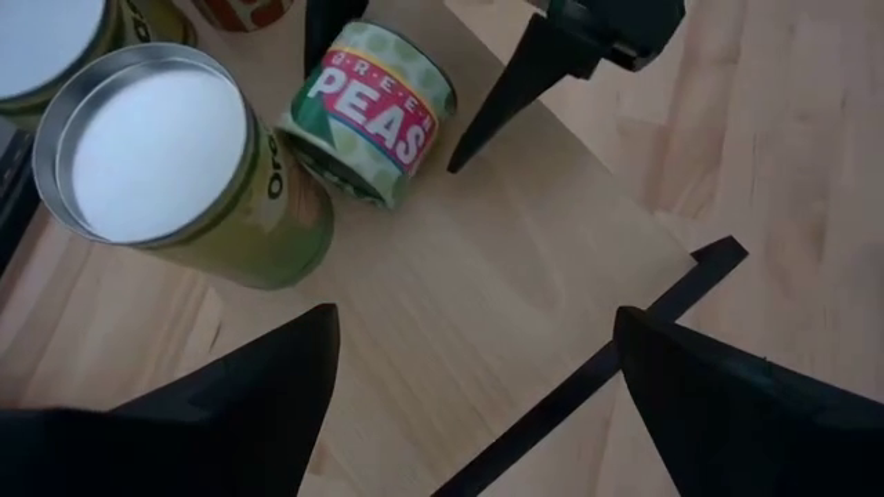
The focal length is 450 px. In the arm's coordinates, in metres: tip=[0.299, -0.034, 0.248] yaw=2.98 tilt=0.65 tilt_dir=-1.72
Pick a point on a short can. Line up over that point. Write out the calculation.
Short can: at (60, 33)
Going straight down, the gripper lands at: (470, 360)
Error right in the picture: about -0.137 m
Error up in the picture: about 0.097 m
Picture right, in the arm's axes = (cos(yaw), sin(yaw)) = (cos(2.98), sin(2.98)) = (-0.987, 0.161)
Picture up, in the arm's axes = (-sin(yaw), cos(yaw)) = (-0.161, -0.987)
Move = error right * picture right + error up * picture up = -0.137 * (-0.987, 0.161) + 0.097 * (-0.161, -0.987) = (0.120, -0.118) m
Target = tip + move = (0.299, -0.034) + (0.120, -0.118) = (0.419, -0.152) m
Distance to move = sqrt(0.120^2 + (-0.118)^2) = 0.168 m
Lined up already (within 0.02 m)? 0.168 >= 0.02, so no
